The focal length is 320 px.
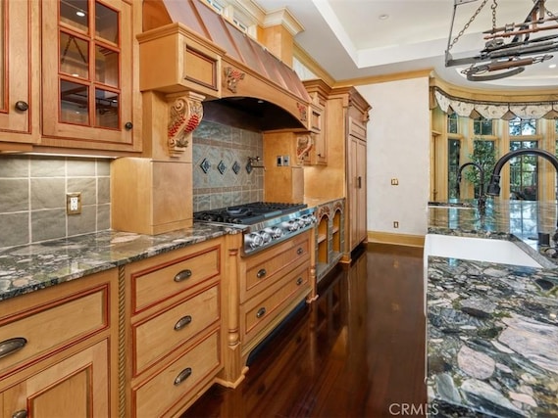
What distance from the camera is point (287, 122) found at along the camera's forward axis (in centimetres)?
314

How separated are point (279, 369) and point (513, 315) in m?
1.63

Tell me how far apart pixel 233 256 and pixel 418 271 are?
117 inches

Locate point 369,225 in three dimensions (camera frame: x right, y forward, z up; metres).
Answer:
(1.63, 5.85, -0.30)

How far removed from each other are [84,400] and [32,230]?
836 mm

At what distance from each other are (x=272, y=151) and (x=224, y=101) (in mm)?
833

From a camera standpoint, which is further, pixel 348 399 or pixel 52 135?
pixel 348 399

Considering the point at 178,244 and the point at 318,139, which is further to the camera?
the point at 318,139

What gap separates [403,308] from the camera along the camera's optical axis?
2.94 metres

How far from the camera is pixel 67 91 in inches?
54.9

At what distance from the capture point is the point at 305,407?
1.71 metres

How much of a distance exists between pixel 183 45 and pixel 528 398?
5.93 ft

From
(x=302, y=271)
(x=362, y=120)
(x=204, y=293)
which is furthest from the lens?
(x=362, y=120)

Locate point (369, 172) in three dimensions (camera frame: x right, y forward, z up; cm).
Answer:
(163, 583, 66)

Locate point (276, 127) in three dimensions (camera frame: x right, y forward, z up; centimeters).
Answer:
(-3, 327, 83)

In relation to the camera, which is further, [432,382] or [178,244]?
[178,244]

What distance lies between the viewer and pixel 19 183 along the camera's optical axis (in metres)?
1.45

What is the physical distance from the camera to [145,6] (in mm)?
1719

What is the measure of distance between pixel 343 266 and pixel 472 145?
185 inches

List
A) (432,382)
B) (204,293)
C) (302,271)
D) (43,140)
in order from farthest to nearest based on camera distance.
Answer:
(302,271) → (204,293) → (43,140) → (432,382)

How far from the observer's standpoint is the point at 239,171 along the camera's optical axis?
3.03 metres

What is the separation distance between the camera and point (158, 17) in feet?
5.48

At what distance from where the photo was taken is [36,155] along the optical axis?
4.97 ft
